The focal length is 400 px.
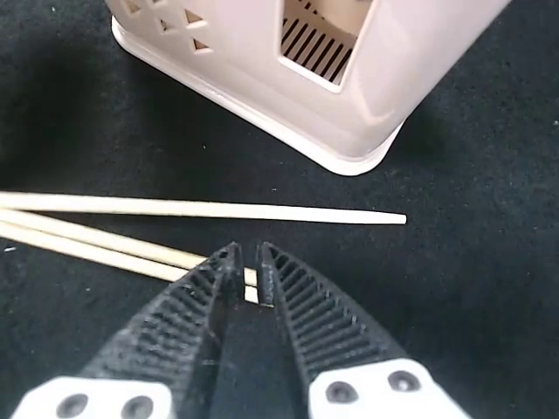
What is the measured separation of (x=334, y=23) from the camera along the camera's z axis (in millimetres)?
185

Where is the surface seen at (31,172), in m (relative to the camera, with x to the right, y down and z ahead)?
(-0.106, -0.014, 0.173)

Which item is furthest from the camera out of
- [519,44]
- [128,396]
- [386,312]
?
[519,44]

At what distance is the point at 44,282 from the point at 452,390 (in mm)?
169

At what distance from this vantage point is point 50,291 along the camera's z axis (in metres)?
0.162

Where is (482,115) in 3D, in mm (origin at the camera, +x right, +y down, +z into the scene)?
(96, -40, 183)

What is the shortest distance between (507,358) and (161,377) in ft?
0.466

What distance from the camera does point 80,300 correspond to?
0.529 ft

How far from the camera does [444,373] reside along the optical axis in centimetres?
15.7

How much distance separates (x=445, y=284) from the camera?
0.541 feet

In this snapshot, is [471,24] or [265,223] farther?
[265,223]

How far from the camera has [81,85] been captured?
0.599 feet

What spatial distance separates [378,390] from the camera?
77 millimetres

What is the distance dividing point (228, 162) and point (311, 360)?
106 millimetres

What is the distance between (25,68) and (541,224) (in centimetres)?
24.2

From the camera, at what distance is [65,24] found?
190mm

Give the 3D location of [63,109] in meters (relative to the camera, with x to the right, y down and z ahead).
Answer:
(-0.095, -0.043, 0.180)

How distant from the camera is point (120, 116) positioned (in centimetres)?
18.0

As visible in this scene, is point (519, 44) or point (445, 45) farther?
point (519, 44)

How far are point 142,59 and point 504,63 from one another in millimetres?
171

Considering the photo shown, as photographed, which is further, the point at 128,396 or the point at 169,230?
the point at 169,230

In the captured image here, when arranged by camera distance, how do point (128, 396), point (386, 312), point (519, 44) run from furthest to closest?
1. point (519, 44)
2. point (386, 312)
3. point (128, 396)

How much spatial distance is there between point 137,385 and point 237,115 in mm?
128
